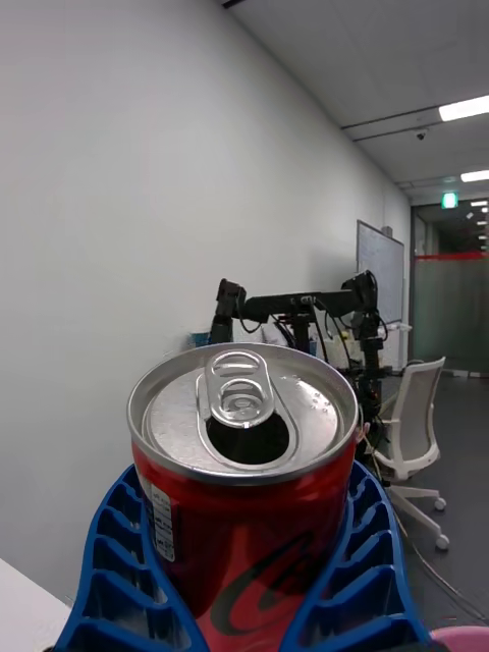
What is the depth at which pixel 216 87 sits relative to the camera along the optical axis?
6.912 feet

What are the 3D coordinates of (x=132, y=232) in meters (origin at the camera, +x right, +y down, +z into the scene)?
(-0.448, -0.401, 1.663)

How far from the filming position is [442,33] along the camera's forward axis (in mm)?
2505

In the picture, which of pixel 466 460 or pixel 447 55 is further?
pixel 466 460

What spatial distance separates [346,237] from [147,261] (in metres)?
2.598

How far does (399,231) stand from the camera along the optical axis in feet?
18.628

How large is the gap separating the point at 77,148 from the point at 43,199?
25.3cm

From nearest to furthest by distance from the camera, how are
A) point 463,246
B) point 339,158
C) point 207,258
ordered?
1. point 207,258
2. point 339,158
3. point 463,246

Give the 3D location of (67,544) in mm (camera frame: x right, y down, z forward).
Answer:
(-628, 783, 1436)

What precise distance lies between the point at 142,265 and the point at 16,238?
531mm

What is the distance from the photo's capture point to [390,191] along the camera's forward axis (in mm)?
5186

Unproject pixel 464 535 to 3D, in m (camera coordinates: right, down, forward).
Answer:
(1.210, 1.118, 2.140)

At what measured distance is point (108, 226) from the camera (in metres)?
1.560

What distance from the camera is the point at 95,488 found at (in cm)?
152.9

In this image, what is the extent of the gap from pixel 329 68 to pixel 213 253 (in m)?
1.823

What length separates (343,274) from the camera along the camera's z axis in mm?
3769

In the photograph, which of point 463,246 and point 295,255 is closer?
point 295,255

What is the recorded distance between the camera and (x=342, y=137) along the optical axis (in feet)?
12.135

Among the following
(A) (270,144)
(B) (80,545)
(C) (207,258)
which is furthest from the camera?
(A) (270,144)

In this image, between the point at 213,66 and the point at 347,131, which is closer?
the point at 213,66

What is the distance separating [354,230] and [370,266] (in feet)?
2.002

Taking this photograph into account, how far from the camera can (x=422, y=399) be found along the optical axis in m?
2.163

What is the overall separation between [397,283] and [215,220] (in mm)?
2983
